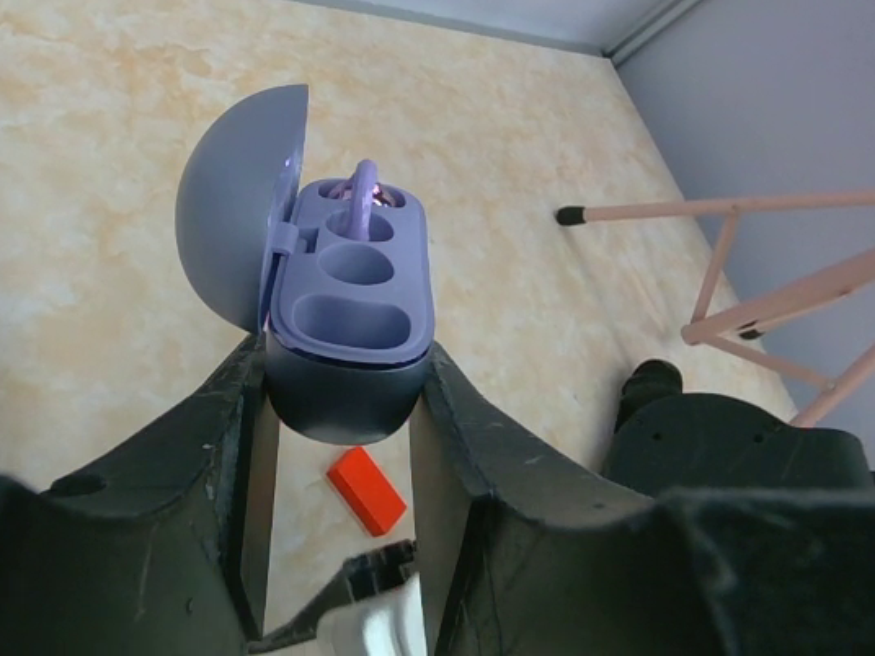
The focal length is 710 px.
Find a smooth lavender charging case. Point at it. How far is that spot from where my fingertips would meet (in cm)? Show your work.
Where the fingertips would meet: at (341, 356), depth ≈ 14.9 cm
Smooth lavender charging case: at (279, 271), depth ≈ 12.3 cm
Forward = object depth - fingertip depth = 12.3 - 14.9 = -2.6 cm
Right of the fingertips ≈ -1.1 cm
Down from the fingertips ≈ -1.8 cm
Total distance = √(forward² + right² + down²) = √((-2.6)² + (-1.1)² + (-1.8)²) = 3.3 cm
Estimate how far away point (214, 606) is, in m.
0.068
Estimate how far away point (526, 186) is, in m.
0.699
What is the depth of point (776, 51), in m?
0.836
